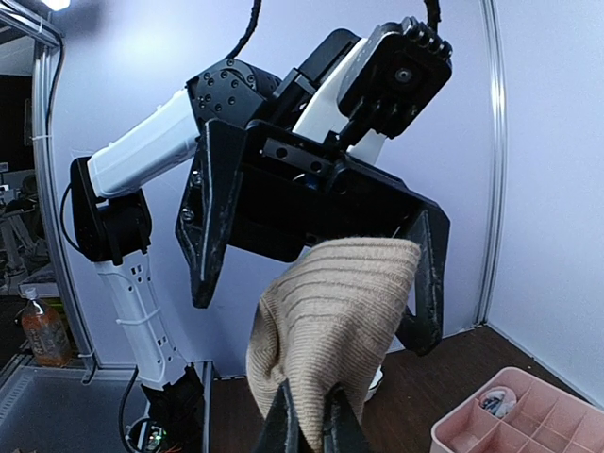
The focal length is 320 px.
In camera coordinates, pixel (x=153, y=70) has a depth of 502 millimeters.
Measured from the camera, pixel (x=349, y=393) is 83 millimeters away.
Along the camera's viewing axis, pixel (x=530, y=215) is 624 millimeters out.
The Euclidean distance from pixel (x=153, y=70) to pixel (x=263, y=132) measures 495 millimeters.
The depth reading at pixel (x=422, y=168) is 662 millimeters.
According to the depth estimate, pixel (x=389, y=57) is 119 millimeters from the camera.
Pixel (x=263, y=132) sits 159 millimeters from the camera.
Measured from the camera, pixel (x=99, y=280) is 560 millimeters away.
